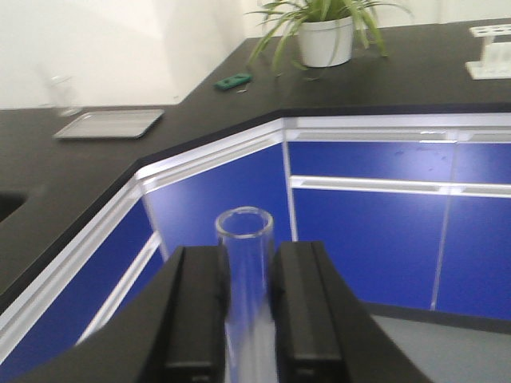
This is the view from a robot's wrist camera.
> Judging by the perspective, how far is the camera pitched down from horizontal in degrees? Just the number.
34
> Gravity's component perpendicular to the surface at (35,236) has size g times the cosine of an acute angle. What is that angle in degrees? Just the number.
0
